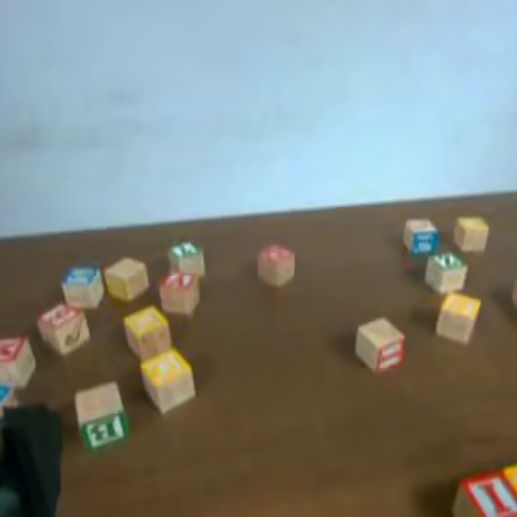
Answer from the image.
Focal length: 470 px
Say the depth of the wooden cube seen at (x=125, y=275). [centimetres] Its depth is about 48.1 cm.
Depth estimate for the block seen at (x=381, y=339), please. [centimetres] It's 39.9 cm away.
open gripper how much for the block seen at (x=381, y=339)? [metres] 0.047 m wide.
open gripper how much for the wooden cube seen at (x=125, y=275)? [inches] Around 1.6 in across.
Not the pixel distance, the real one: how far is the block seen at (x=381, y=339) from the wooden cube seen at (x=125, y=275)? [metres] About 0.266 m, straight-line.
